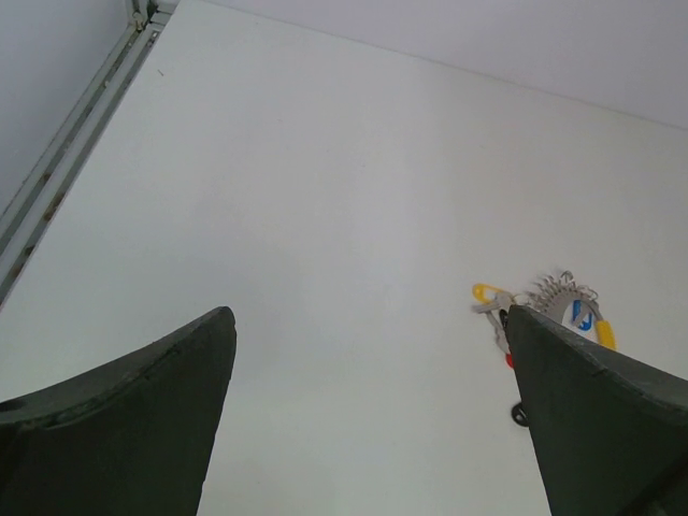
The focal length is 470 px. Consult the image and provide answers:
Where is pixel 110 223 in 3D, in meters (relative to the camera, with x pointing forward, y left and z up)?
(0.453, 0.220, 0.033)

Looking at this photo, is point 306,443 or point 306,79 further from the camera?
point 306,79

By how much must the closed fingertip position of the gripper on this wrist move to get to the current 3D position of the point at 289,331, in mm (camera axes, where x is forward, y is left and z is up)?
(275, 57, -48)

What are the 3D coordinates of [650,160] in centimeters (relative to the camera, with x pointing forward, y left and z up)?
(69.3, -48.4, 15.4)

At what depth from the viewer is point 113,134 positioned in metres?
0.514

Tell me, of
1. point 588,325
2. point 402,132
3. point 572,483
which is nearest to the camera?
point 572,483

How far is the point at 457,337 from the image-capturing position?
453 mm

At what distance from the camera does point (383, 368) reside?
0.421 meters

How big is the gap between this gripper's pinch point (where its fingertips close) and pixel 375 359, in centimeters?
28.7

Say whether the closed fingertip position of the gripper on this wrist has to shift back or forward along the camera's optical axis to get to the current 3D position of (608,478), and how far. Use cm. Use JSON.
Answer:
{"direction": "back", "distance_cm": 6.7}

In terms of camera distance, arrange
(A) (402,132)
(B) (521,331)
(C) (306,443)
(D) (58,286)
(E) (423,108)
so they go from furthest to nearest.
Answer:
(E) (423,108) > (A) (402,132) > (D) (58,286) > (C) (306,443) > (B) (521,331)

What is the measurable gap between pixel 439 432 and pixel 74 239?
0.370 m

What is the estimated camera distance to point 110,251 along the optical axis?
0.436 m

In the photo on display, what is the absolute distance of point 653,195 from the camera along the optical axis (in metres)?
0.646

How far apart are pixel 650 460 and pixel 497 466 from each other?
1.194 ft

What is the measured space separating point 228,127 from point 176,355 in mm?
490

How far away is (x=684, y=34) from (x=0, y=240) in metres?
0.896

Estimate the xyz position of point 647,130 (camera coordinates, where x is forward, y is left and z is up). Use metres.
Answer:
(0.739, -0.510, 0.214)

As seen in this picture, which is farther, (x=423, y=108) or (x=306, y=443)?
(x=423, y=108)

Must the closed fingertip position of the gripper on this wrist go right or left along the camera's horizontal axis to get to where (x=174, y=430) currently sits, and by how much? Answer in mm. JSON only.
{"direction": "left", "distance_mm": 47}

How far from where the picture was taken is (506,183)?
595 mm

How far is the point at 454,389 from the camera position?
42.2cm

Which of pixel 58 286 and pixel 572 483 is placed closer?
pixel 572 483

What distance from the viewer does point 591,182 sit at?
633 mm

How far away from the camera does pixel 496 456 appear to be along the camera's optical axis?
1.292 ft

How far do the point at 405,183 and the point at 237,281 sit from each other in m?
0.238

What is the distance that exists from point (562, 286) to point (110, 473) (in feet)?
1.716
